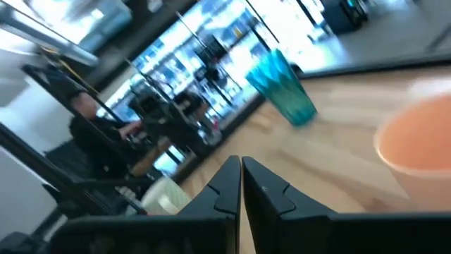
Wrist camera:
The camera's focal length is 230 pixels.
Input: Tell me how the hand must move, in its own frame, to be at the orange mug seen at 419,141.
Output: right: 16.5 centimetres, then down: 2.8 centimetres, then forward: 9.2 centimetres
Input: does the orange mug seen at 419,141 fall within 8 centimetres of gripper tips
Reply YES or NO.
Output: NO
